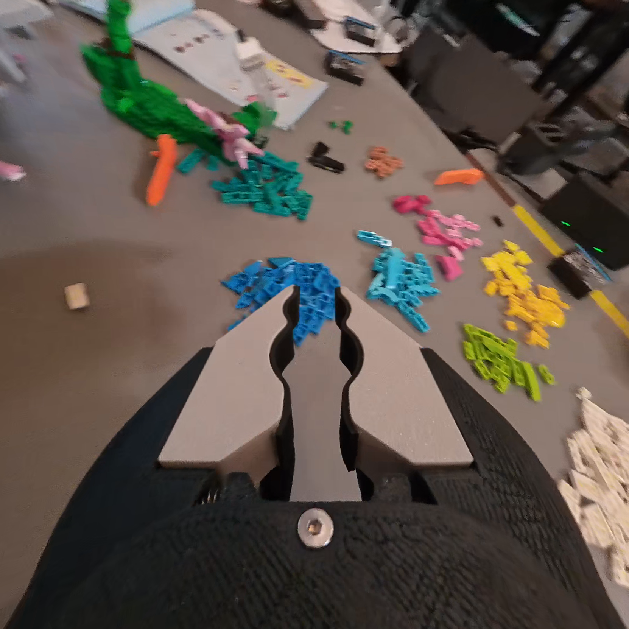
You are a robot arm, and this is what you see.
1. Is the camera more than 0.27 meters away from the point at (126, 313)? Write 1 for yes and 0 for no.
0
